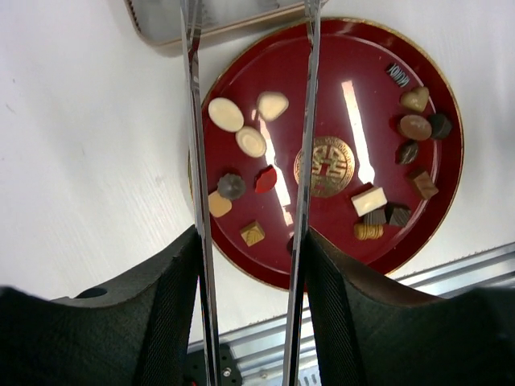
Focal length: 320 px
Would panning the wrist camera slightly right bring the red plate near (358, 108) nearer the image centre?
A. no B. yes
B
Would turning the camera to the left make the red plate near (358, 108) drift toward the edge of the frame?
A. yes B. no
A
